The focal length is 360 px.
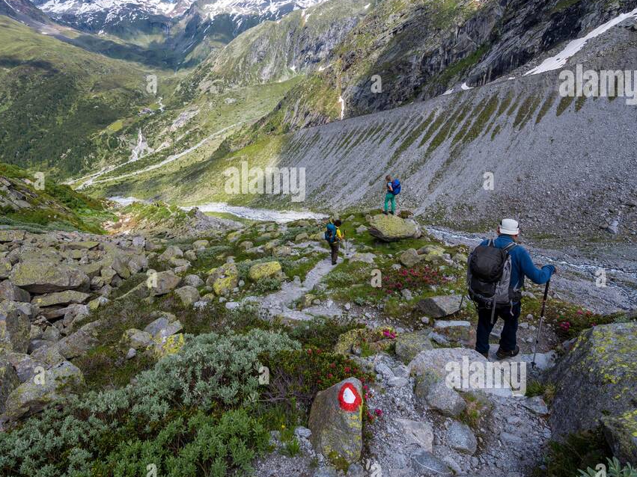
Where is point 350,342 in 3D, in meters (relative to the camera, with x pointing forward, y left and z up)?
(9.50, -0.70, -2.59)

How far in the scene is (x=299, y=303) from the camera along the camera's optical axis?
13989mm

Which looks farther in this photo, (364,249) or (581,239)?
(581,239)

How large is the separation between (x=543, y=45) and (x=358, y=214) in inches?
2820

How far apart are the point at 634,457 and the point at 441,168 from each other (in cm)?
5684

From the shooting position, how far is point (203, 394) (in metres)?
7.16

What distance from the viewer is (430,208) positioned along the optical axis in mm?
50534

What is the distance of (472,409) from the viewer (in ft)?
23.5

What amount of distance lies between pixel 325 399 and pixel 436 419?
6.75 feet

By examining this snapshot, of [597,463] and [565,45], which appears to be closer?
[597,463]

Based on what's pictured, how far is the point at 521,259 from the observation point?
8888 millimetres

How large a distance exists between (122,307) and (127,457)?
8.78 meters

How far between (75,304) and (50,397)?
24.7ft

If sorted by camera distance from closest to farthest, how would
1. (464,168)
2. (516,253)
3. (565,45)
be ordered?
(516,253) < (464,168) < (565,45)

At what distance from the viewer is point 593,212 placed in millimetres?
37071

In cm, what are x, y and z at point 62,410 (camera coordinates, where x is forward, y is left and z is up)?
(684, 525, -349)

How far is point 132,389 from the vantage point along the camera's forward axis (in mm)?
7306

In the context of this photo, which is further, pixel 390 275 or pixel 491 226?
pixel 491 226

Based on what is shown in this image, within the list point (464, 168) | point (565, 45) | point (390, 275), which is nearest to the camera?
point (390, 275)

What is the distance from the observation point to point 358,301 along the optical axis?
13.8 meters

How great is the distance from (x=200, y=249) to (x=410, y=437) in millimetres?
18435

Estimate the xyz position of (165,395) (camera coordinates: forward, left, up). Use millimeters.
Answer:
(7141, 3161, -3189)

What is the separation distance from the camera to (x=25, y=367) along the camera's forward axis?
28.0ft
